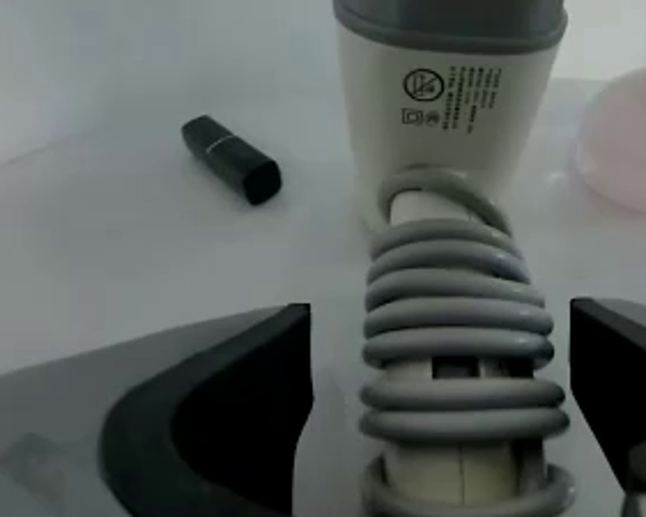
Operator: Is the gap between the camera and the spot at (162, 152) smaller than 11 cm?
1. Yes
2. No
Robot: 2
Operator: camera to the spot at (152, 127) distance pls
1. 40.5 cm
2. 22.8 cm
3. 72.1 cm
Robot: 2
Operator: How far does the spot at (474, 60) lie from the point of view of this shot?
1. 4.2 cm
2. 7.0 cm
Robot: 2
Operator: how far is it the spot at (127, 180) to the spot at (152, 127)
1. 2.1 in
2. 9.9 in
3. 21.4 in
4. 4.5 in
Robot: 1
